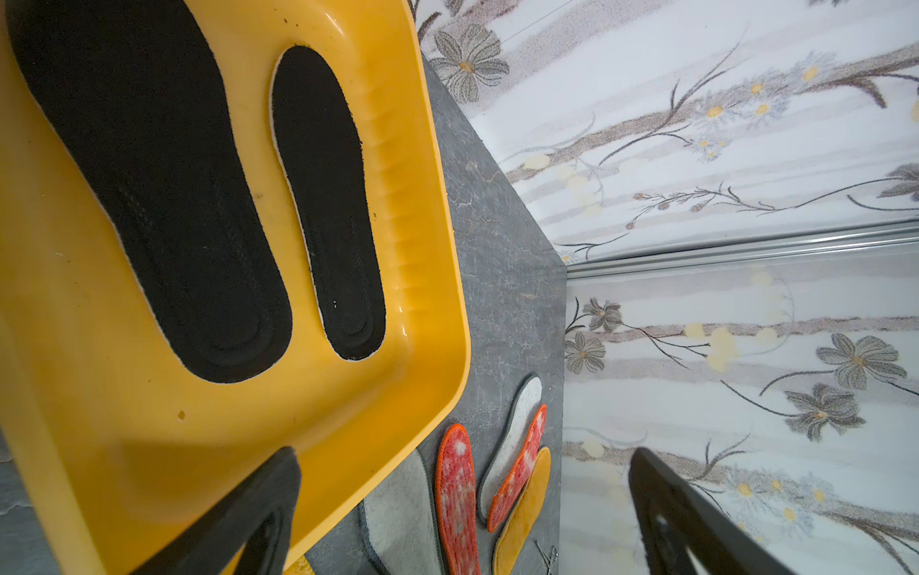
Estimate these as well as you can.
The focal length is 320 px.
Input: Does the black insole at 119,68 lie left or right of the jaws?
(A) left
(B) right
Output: A
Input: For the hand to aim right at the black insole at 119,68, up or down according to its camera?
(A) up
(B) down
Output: A
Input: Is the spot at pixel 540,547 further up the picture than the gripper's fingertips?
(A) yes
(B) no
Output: B
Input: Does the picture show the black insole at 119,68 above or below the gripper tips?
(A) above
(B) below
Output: A
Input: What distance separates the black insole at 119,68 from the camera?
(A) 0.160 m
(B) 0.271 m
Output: A
